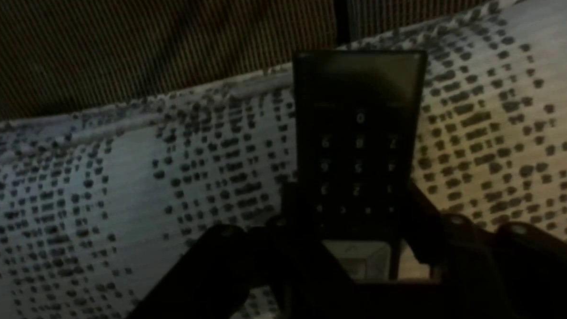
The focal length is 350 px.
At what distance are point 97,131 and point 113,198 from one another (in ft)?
0.175

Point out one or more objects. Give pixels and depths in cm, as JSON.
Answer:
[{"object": "black remote control", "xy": [359, 132], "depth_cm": 13.3}]

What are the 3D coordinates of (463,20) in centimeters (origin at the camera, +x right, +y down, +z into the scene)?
(10.0, -7.7, 19.4)

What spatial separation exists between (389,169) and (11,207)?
8.85 inches

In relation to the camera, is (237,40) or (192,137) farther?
(237,40)

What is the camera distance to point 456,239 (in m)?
0.108

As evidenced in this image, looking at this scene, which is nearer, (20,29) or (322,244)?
(322,244)

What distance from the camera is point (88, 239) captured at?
0.667 feet

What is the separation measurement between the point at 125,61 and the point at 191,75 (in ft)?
0.205

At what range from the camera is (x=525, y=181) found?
167 millimetres

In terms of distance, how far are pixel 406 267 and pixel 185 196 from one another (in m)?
0.119

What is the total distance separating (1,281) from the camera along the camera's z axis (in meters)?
0.222

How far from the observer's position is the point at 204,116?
0.204 metres

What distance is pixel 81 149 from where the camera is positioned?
222mm

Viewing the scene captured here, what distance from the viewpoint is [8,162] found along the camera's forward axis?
23.3 centimetres

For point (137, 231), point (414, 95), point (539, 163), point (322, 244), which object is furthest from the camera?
point (137, 231)

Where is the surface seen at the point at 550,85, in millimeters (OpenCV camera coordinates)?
(123, -34, 162)

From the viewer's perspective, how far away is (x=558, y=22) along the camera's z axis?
16.7 centimetres
